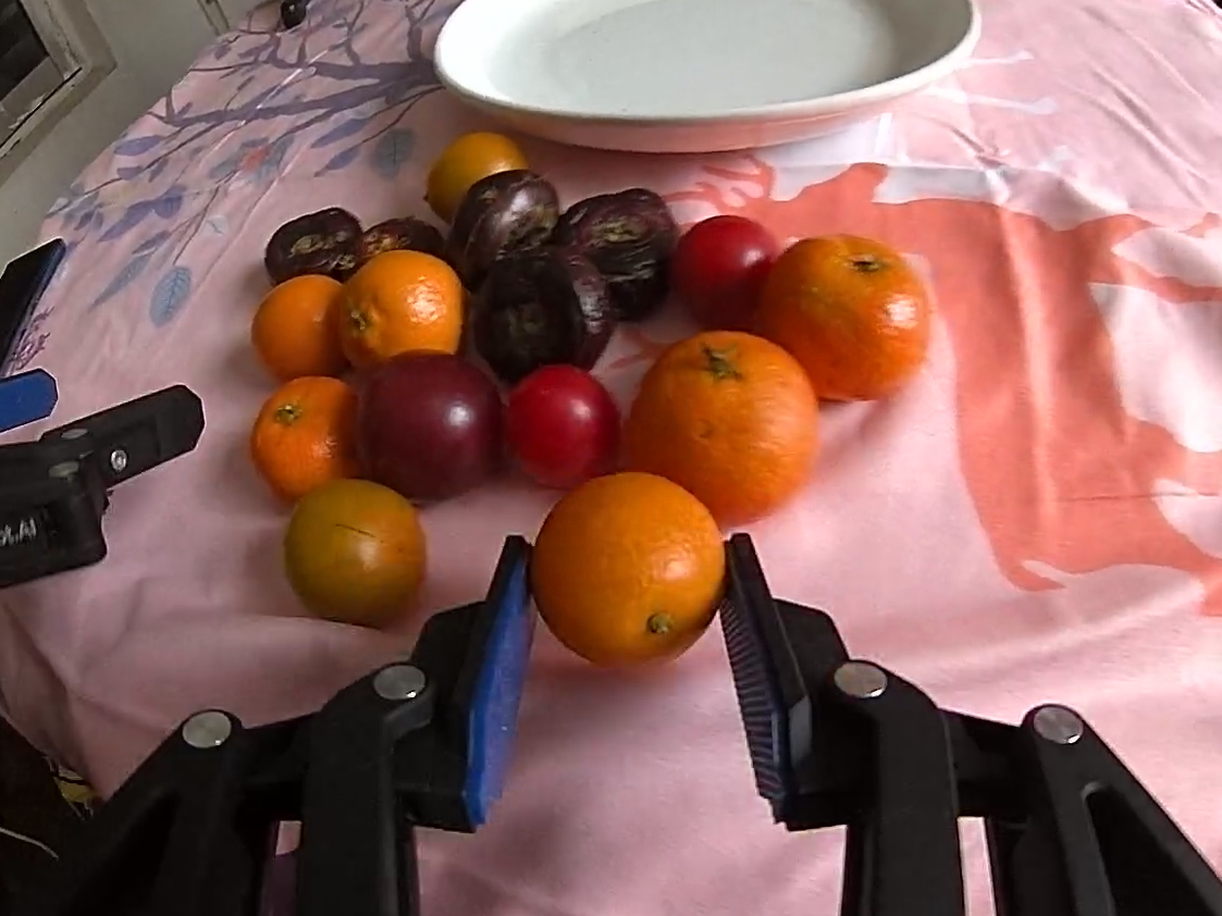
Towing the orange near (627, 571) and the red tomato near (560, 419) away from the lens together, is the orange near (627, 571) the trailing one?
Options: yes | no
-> yes
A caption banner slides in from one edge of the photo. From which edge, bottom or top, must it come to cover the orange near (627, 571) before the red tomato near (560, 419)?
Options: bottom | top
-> bottom
